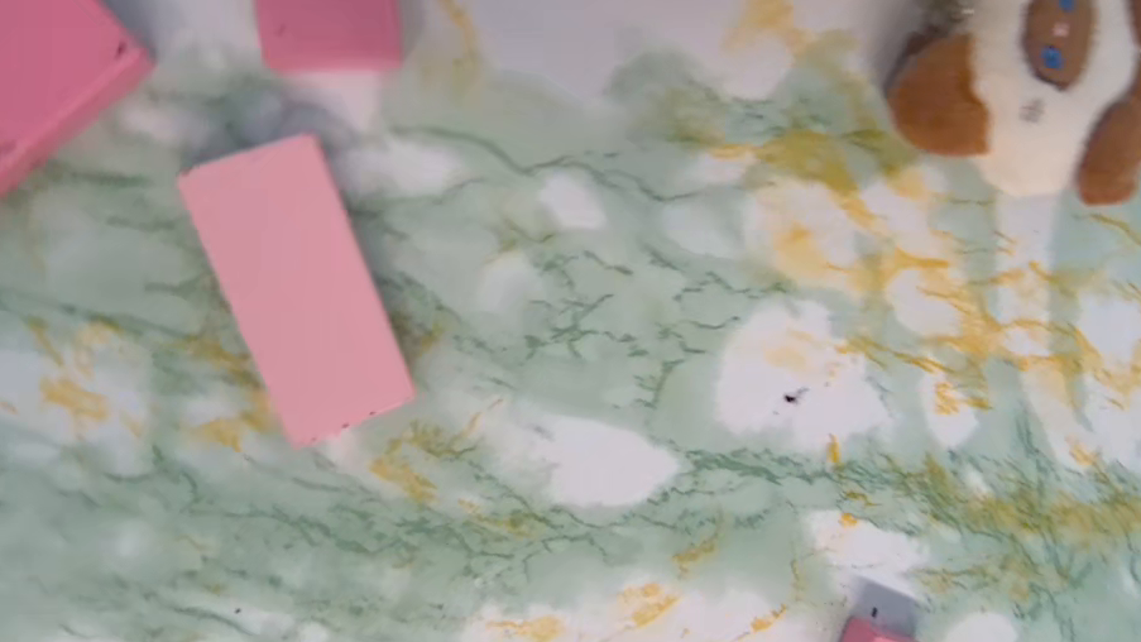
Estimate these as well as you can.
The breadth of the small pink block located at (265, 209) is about 2.9 cm.
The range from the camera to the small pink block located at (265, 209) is 18.0 cm.
